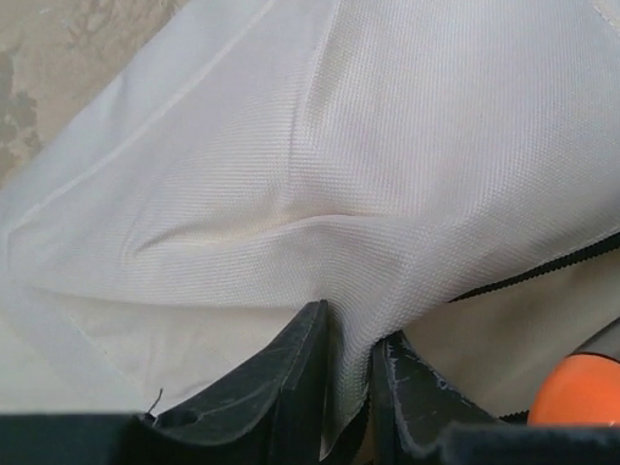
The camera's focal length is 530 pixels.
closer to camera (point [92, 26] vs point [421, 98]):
Point [421, 98]
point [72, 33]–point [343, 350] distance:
25.3 cm
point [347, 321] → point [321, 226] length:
2.7 cm
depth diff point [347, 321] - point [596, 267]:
-2.7 cm
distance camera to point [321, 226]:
14.9 cm
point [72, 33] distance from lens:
30.2 cm
